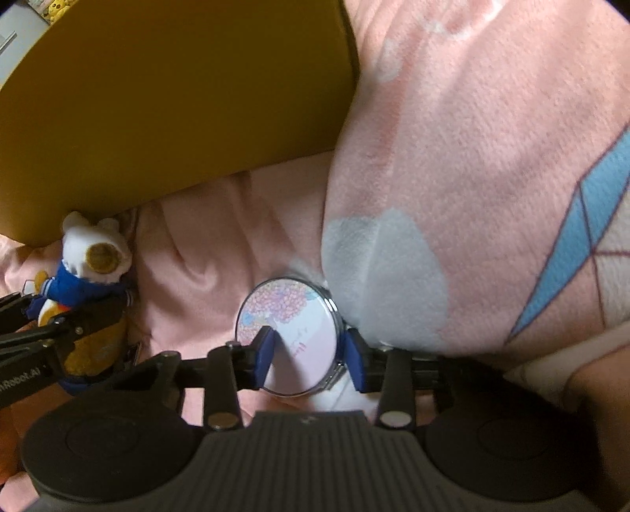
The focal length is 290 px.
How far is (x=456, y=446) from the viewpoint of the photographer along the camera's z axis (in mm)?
44

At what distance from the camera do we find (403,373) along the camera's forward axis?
0.079m

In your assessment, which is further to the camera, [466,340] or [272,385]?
[272,385]

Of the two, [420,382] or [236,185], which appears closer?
[420,382]

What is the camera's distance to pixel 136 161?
110 millimetres

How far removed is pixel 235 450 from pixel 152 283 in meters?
0.159

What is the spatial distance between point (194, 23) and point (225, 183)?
0.328ft

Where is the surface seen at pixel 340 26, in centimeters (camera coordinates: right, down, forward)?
(0.9, -6.8, 6.4)

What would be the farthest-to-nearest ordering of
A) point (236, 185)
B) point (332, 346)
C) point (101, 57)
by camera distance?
point (236, 185)
point (332, 346)
point (101, 57)

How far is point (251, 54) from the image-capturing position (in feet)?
0.234

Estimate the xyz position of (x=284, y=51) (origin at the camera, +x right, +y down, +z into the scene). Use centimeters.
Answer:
(-0.8, -6.4, 7.2)

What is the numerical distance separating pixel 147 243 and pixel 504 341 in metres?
0.193

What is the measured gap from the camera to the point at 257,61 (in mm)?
74

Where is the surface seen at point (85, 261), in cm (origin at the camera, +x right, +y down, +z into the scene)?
(-12.5, -0.2, 12.9)

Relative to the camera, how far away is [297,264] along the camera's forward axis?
5.89 inches

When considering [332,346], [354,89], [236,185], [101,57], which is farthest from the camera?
[236,185]

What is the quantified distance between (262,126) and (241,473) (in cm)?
11.0

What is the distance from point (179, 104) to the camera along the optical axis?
0.085 metres

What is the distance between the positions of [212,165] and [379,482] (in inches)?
5.16

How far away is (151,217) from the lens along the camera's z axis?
0.167m

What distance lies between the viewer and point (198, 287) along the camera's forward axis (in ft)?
0.549

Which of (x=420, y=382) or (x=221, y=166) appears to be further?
(x=221, y=166)

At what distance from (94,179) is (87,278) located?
58 mm
